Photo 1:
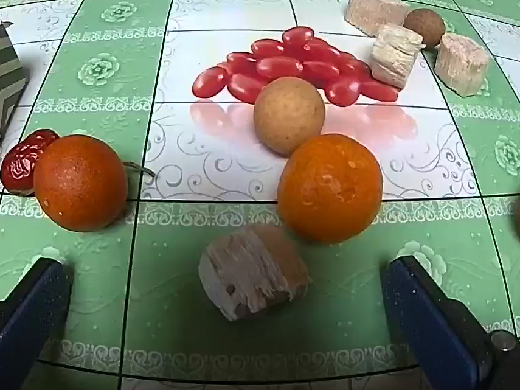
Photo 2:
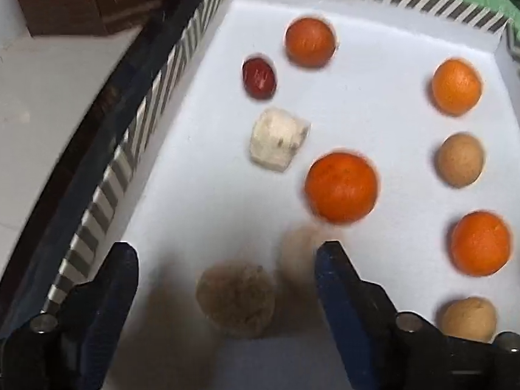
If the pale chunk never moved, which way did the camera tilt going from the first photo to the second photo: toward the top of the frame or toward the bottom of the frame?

Toward the bottom of the frame.

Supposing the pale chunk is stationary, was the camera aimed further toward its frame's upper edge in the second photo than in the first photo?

No.

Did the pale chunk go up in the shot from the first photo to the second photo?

Yes.

